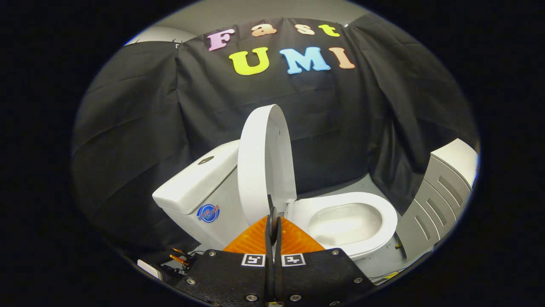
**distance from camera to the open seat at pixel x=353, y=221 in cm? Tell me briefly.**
Somewhere near 44.3 centimetres.

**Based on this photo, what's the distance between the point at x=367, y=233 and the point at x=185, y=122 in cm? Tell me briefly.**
About 136.9 centimetres apart.

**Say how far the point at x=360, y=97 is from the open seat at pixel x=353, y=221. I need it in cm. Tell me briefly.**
Around 117.2 centimetres.

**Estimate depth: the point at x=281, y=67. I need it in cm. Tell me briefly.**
91.1 centimetres or so.

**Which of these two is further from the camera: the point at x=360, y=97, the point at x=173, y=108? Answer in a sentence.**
The point at x=360, y=97 is the more distant one.

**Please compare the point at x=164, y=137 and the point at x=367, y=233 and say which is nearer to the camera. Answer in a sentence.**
The point at x=367, y=233 is nearer the lens.

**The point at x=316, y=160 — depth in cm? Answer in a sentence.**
The depth is 118.1 centimetres.

